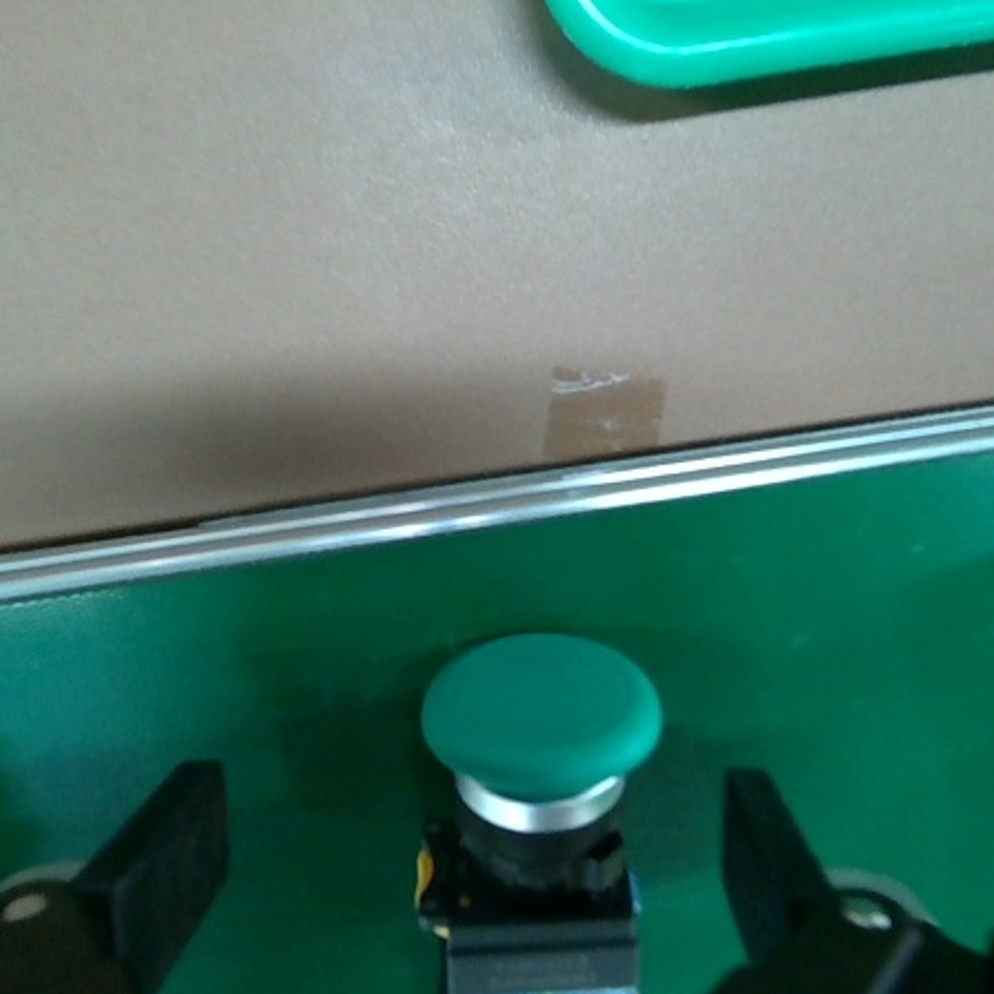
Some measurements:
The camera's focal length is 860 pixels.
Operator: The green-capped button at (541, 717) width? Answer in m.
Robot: 0.039
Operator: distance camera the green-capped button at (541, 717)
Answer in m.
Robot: 0.146
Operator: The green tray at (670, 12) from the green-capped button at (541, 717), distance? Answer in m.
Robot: 0.155
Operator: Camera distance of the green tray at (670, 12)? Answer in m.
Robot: 0.192
